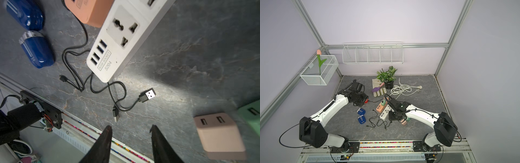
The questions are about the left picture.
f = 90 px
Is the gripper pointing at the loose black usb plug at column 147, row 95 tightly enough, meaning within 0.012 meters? No
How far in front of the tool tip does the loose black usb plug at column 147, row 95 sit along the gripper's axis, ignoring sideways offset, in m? 0.065 meters
